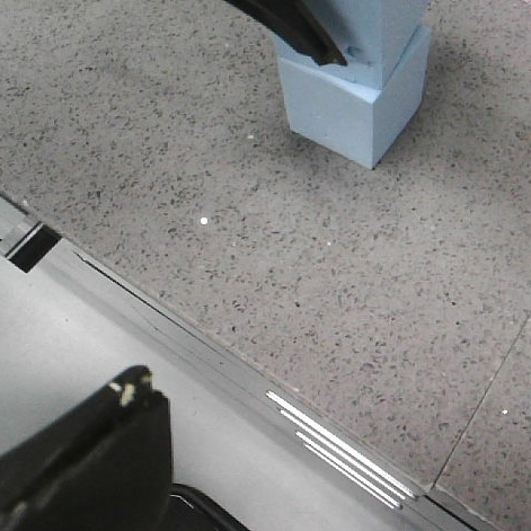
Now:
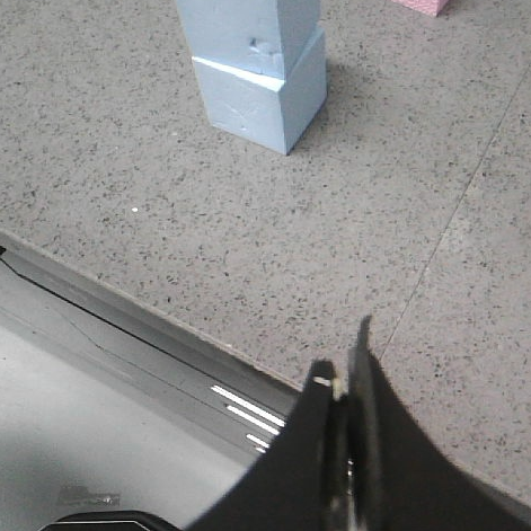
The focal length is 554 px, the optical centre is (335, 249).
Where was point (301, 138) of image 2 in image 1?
[389, 150]
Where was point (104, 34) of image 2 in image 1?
[182, 17]
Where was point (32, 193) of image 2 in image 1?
[97, 193]
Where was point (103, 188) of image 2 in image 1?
[171, 194]
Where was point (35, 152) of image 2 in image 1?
[103, 148]
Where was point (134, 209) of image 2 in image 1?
[203, 220]
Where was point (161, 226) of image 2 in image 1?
[231, 242]
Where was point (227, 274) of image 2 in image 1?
[298, 305]
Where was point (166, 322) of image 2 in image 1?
[228, 352]
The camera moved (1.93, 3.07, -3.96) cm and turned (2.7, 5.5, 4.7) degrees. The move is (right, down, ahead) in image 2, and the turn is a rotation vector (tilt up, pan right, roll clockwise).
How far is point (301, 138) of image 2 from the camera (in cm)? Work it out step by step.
In image 1: (389, 150)
Lens distortion: small
Corrected for the turn = (389, 150) rotated by (-2.7, -5.5, -4.7) degrees = (328, 175)
Disparity in y = 175 - 138 = 37 px
Pixels from centre = 175 - 249 = -74 px
Depth = (focal length × move down - pixels from centre × move ahead) / disparity = (554 × 3.07 - (-74) × (-3.96)) / 37 = (1700.78 - 293.04) / 37 = 1407.74 / 37 = 38.0 cm
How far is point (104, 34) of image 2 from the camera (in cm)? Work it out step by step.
In image 1: (182, 17)
Lens distortion: small
Corrected for the turn = (182, 17) rotated by (-2.7, -5.5, -4.7) degrees = (108, 56)
Disparity in y = 56 - 34 = 22 px
Pixels from centre = 56 - 249 = -193 px
Depth = (focal length × move down - pixels from centre × move ahead) / disparity = (554 × 3.07 - (-193) × (-3.96)) / 22 = (1700.78 - 764.28) / 22 = 936.5 / 22 = 42.6 cm
